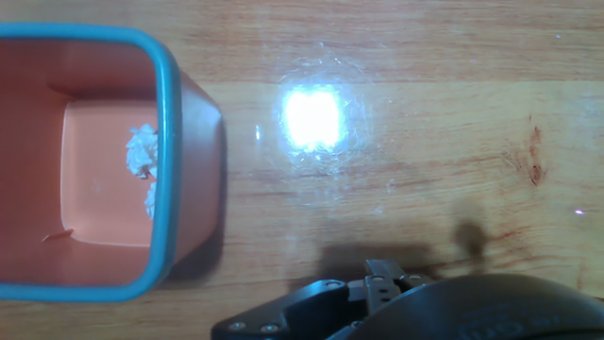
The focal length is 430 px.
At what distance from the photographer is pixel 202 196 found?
12.88 inches

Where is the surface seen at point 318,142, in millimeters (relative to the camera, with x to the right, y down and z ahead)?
(9, -27, 387)

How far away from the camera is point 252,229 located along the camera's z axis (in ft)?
1.279

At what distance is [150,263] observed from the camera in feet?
0.809

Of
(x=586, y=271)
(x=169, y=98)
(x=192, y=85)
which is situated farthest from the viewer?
(x=586, y=271)

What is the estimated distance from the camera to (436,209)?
38.1cm

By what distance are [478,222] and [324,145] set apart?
0.152 metres

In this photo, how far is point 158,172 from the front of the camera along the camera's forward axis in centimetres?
24.7

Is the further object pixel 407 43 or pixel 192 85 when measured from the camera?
pixel 407 43

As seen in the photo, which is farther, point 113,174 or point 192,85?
point 113,174

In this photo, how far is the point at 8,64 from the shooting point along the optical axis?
0.297m

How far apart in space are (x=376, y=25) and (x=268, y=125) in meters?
0.132

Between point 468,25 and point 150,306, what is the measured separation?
0.382 m

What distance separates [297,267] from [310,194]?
0.068m

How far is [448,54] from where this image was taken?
1.248 feet

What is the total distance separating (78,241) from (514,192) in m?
0.393

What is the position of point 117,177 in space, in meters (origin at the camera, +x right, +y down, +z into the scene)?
(-0.173, 0.005, 0.390)

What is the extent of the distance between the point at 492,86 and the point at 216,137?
24.6 centimetres

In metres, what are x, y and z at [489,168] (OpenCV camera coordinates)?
(0.160, -0.003, 0.378)

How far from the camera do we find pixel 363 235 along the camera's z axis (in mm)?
384

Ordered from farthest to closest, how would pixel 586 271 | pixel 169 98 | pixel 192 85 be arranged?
pixel 586 271 → pixel 192 85 → pixel 169 98

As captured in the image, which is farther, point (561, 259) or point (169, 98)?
point (561, 259)

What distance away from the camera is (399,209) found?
38.3 centimetres
